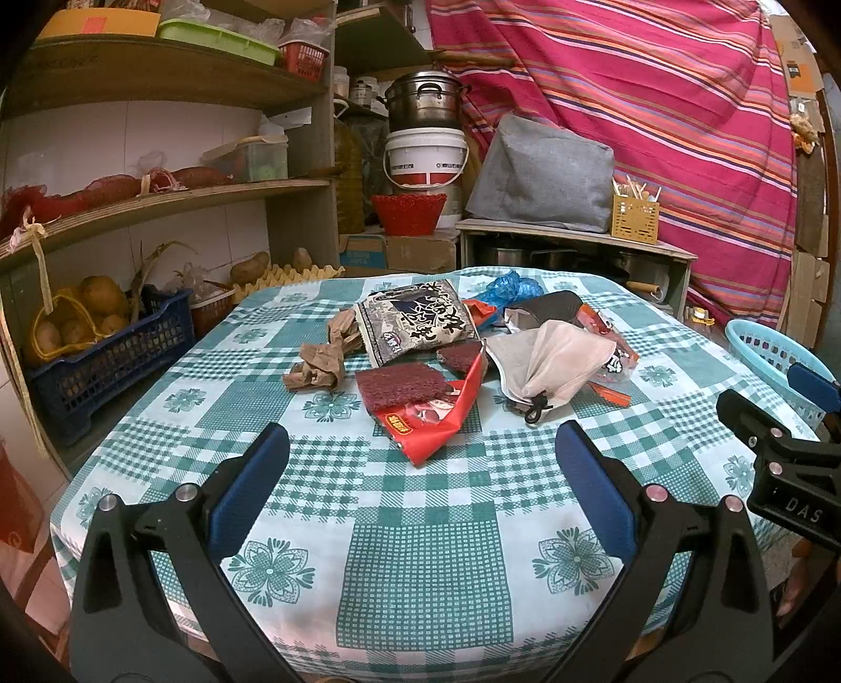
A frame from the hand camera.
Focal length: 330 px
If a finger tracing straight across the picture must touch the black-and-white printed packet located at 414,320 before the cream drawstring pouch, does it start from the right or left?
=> Left.
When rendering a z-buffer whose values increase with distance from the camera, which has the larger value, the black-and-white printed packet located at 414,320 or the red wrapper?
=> The black-and-white printed packet.
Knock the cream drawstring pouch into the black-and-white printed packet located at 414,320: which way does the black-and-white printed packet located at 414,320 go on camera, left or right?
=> Left.
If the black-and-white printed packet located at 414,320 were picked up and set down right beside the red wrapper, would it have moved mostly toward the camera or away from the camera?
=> Toward the camera.
